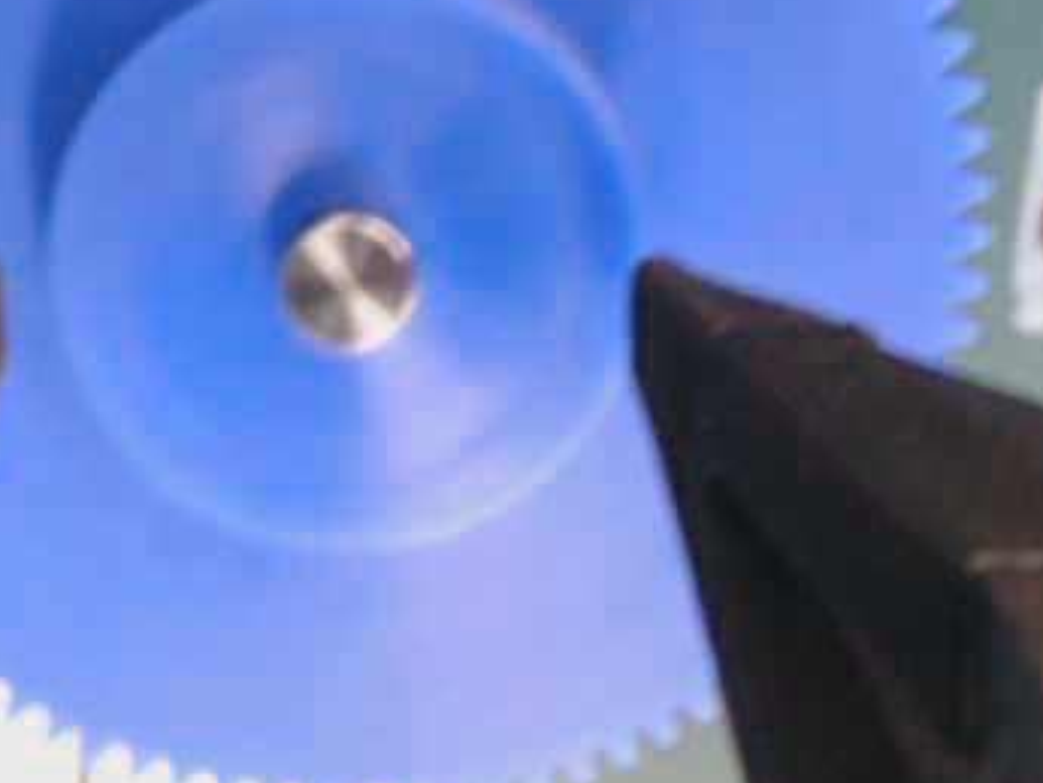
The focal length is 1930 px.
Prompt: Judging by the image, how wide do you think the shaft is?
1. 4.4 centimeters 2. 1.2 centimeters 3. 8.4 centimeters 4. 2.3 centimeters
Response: 2

